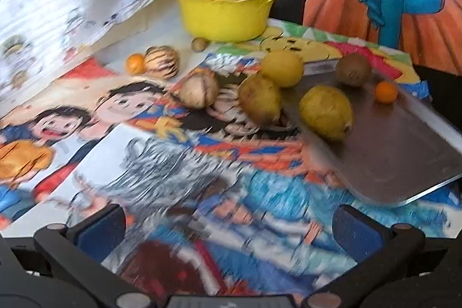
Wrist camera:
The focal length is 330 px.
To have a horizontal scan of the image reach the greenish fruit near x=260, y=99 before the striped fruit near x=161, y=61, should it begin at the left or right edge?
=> Right
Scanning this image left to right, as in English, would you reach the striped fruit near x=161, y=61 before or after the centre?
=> Before
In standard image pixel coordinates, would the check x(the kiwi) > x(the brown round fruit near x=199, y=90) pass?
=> Yes
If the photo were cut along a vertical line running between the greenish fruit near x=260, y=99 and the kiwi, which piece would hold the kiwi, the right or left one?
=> Right
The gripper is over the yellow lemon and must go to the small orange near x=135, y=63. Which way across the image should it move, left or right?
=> Left
